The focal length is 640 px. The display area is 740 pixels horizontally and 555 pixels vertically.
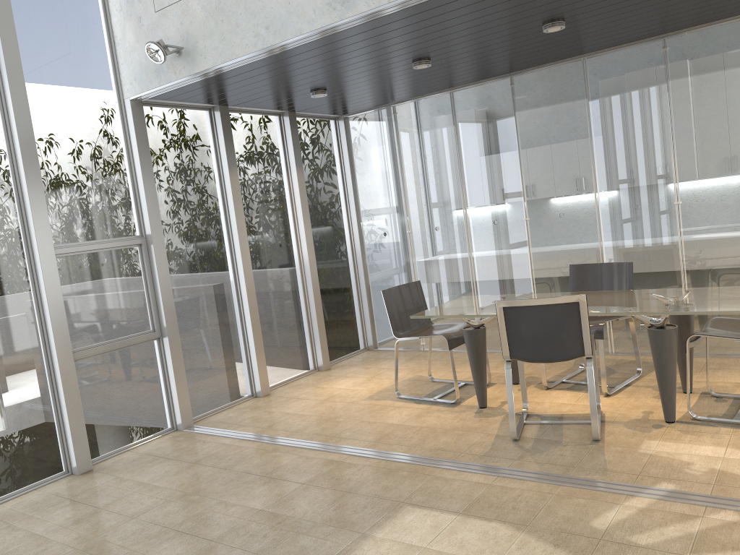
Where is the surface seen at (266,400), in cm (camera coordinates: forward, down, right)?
(586, 113, -95)

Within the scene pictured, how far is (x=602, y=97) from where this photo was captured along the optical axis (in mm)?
5620

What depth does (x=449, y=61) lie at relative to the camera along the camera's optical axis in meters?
5.15

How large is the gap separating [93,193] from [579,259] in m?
4.21

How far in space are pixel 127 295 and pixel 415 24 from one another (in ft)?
9.72

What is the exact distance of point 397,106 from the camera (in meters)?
6.78

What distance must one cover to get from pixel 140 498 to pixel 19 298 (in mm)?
1617

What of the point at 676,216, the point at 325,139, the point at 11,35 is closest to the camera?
the point at 11,35

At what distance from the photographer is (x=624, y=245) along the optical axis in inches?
224

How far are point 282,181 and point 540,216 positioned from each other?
2576 mm

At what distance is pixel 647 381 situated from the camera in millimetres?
4990

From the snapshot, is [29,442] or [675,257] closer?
[29,442]

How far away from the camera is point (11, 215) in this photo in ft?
14.3

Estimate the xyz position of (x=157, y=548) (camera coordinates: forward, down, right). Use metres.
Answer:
(3.28, 1.39, -1.09)

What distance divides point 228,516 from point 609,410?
104 inches

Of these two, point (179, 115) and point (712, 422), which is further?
point (179, 115)

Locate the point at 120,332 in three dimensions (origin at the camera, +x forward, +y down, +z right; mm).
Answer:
(4967, 428, -1935)

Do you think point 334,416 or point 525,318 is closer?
point 525,318

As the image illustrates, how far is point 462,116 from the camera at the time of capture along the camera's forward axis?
642 centimetres

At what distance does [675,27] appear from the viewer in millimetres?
4992

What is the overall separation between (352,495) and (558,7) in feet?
10.6

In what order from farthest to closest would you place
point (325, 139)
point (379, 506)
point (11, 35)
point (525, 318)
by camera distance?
point (325, 139), point (11, 35), point (525, 318), point (379, 506)

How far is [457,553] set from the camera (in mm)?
2868
